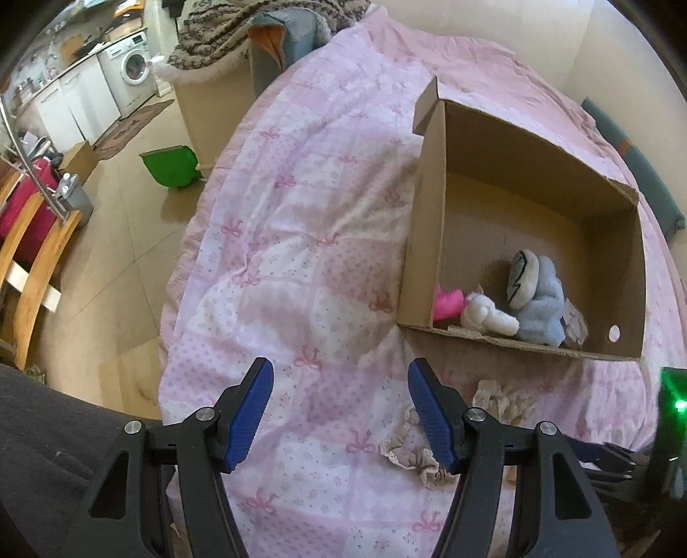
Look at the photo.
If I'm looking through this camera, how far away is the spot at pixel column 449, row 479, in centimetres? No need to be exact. About 16 cm from the camera.
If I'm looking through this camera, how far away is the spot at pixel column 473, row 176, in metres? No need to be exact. The camera is 0.25 m from the spot at pixel column 473, row 176.
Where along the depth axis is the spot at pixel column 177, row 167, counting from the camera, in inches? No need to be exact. 32 in from the camera.
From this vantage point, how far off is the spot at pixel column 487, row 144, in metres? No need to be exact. Depth: 0.19 m.
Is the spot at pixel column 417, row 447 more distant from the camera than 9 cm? yes
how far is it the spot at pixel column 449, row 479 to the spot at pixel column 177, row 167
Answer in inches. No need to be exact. 45 in
